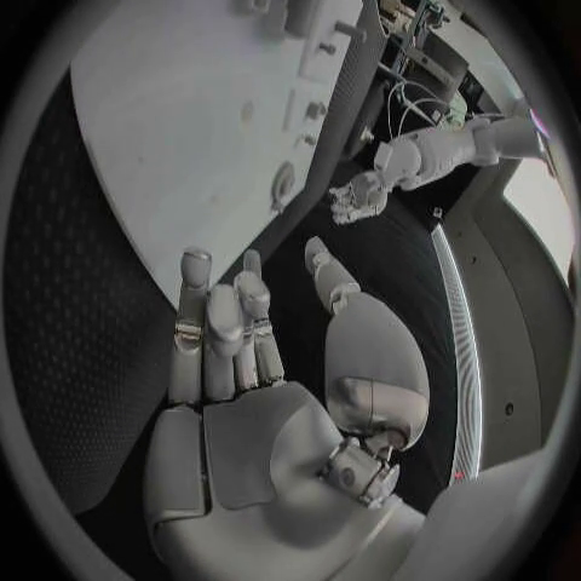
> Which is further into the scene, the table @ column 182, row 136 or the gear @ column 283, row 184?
the gear
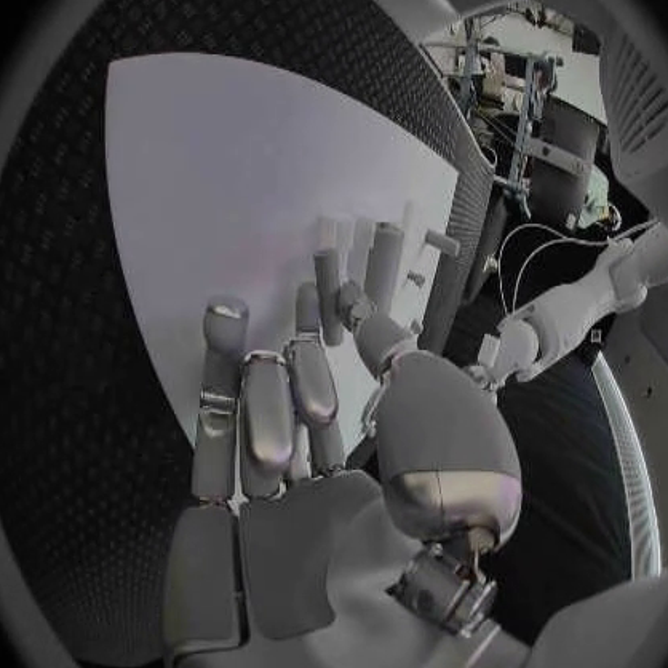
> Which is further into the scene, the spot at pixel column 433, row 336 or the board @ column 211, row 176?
the spot at pixel column 433, row 336
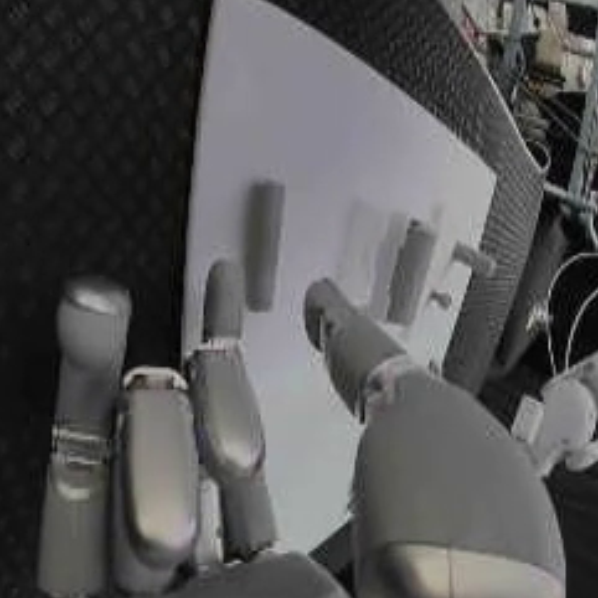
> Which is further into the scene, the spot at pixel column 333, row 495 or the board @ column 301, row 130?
the spot at pixel column 333, row 495
